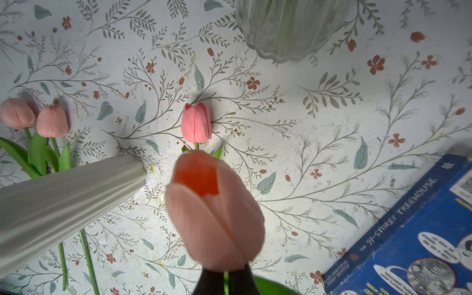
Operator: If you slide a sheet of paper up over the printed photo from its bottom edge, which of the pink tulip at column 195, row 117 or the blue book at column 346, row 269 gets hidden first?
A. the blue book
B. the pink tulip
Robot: A
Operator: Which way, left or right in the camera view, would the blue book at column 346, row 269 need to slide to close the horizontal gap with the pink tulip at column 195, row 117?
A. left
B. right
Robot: A
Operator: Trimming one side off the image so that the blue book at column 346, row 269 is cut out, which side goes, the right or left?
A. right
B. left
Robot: A
